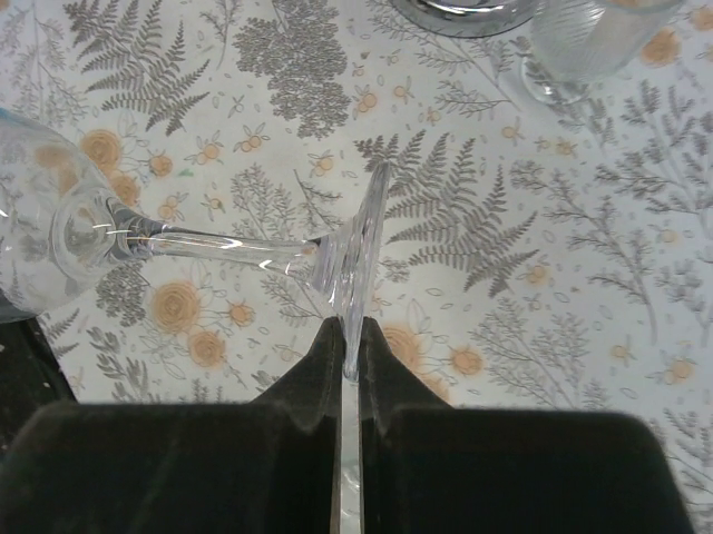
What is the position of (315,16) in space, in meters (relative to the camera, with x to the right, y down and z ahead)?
(-0.033, -0.205, 0.348)

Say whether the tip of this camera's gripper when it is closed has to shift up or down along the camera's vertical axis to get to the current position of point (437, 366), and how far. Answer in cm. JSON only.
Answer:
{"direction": "down", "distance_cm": 5.0}

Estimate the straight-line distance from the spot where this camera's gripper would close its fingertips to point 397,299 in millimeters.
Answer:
179

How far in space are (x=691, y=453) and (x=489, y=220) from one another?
210 mm

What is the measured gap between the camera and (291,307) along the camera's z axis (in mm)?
334

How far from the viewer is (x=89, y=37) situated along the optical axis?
0.369 meters

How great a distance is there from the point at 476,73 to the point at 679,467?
12.41 inches

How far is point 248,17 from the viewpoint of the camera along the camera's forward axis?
0.355 metres

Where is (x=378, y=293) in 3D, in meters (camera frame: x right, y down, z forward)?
(0.016, 0.016, 0.327)

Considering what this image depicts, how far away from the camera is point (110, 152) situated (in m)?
0.359

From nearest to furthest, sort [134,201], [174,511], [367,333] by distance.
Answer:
[174,511] < [367,333] < [134,201]

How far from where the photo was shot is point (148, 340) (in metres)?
0.344

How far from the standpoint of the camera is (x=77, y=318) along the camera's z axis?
1.155 ft

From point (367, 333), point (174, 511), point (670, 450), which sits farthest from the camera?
point (670, 450)

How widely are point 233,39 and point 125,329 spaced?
0.823 ft

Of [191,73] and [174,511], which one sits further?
[191,73]

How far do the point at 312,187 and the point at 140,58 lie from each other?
0.614 feet

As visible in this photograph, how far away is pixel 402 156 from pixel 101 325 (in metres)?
0.274

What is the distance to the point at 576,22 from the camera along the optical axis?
0.238 metres

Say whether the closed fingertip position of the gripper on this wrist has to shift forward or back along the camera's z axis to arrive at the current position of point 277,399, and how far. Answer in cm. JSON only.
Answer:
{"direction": "back", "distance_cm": 6.9}

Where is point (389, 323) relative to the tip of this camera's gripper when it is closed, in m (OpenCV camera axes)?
(0.025, 0.019, 0.175)

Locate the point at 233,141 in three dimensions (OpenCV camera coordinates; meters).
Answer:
(-0.099, -0.104, 0.348)

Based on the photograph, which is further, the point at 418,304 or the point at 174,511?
the point at 418,304

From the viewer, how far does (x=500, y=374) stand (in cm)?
31.4

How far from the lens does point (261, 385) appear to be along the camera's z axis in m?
0.332

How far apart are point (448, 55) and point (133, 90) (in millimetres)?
259
